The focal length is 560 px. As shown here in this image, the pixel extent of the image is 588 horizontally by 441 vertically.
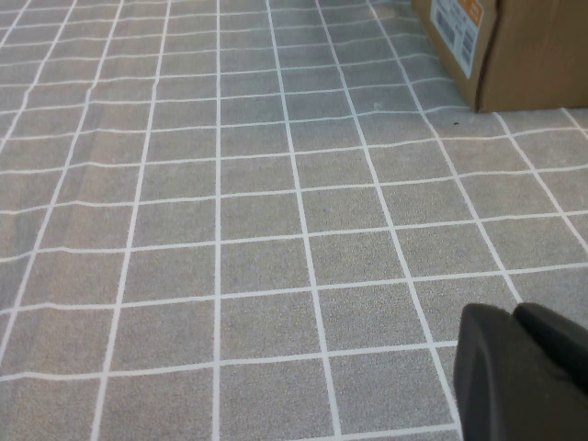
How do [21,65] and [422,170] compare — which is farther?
[21,65]

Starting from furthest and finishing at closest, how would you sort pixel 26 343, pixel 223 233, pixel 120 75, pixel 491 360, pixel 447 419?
1. pixel 120 75
2. pixel 223 233
3. pixel 26 343
4. pixel 447 419
5. pixel 491 360

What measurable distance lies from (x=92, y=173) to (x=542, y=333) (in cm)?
31.6

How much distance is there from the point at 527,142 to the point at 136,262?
256mm

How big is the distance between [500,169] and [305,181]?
12.0cm

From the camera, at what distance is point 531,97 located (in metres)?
0.384

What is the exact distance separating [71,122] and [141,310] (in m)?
0.191

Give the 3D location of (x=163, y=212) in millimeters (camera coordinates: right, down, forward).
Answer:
(-74, -12, 326)

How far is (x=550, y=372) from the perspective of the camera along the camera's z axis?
7.5 centimetres

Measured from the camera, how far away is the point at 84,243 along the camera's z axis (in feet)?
1.013

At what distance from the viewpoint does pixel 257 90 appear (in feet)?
1.396

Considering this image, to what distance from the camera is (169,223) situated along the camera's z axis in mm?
318

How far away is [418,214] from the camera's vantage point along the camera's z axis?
31.8 cm

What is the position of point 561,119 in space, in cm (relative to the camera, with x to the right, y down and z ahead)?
(18.4, -7.7, 38.2)

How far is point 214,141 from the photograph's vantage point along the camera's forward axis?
0.377 metres

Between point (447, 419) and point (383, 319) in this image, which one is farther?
point (383, 319)

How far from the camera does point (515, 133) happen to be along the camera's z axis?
0.372 metres

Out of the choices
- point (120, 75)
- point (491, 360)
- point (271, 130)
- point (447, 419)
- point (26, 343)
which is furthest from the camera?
point (120, 75)

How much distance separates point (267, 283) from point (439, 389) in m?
0.096

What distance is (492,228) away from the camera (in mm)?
308

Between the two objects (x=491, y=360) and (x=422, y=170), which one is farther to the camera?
(x=422, y=170)

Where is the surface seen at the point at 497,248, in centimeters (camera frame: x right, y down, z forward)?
(10.9, 0.8, 29.6)

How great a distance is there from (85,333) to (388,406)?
0.142m
